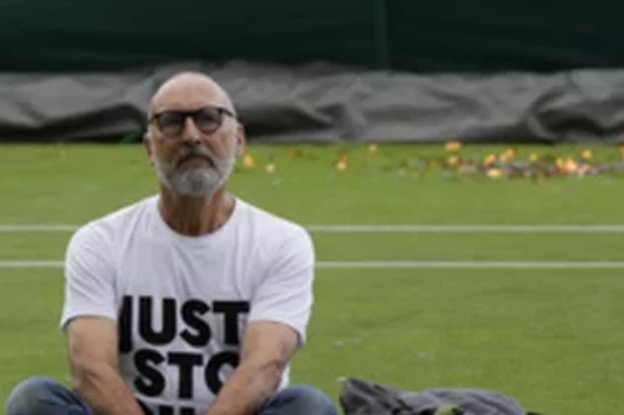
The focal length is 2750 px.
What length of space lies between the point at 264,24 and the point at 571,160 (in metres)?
2.84

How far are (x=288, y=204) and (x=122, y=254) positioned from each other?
351 inches

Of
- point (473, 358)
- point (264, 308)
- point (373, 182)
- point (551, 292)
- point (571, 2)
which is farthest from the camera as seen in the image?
point (571, 2)

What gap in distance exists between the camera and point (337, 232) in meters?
14.6

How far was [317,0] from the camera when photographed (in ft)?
66.5

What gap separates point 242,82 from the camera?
2007 centimetres

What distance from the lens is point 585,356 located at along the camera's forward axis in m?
10.5

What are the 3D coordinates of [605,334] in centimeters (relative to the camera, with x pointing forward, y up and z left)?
(1106, -51, -117)

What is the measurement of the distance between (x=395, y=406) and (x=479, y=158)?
10357 millimetres

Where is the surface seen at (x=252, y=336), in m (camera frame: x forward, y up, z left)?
(6.89, -0.32, 0.15)

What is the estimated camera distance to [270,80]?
20.1m

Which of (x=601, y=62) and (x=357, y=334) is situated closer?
(x=357, y=334)

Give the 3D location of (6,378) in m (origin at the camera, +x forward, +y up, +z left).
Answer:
(9.95, -0.62, 1.11)

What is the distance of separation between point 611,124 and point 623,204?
3.91 m

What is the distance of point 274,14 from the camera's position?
2024 cm

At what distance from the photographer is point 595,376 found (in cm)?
1003

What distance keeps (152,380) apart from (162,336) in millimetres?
117

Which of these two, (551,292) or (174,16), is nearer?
(551,292)

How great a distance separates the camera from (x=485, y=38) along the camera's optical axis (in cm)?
2033

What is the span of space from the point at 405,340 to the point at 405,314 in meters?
0.78

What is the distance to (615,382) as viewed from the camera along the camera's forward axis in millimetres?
9919

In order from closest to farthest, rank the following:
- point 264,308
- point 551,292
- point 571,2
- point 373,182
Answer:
point 264,308, point 551,292, point 373,182, point 571,2

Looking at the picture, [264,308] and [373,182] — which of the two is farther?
[373,182]
